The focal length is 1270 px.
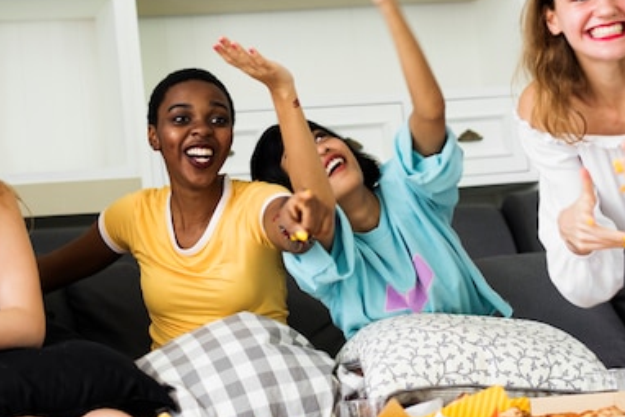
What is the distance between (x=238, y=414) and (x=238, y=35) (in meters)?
1.96

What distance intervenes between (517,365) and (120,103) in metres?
1.63

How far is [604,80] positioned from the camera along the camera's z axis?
7.00 feet

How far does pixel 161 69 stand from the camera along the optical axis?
12.1ft

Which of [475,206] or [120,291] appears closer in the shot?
[120,291]

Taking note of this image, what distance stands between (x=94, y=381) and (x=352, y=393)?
1.43ft

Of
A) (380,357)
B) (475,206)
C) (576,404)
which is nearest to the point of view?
(576,404)

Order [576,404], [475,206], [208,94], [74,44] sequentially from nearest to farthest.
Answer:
[576,404] < [208,94] < [475,206] < [74,44]

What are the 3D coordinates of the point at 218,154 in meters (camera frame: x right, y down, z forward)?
(-0.18, -0.10, 2.41)

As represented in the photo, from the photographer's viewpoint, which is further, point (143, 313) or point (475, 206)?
point (475, 206)

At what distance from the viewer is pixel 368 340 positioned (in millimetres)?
2116

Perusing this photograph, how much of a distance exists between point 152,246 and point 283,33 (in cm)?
152

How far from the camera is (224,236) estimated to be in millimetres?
2384

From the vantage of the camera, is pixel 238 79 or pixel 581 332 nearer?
pixel 581 332

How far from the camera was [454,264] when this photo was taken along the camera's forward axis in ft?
7.95

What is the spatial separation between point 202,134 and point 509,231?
97 cm

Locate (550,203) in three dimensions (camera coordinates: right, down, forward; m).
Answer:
(0.40, -0.01, 2.14)

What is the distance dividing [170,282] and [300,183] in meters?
0.33

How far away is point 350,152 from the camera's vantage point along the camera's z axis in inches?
98.0

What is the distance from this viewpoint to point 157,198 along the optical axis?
253cm

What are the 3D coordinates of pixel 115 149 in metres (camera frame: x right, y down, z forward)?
(-0.53, -0.16, 3.44)

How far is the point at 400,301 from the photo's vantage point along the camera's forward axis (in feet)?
7.89

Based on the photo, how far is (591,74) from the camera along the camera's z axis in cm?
215
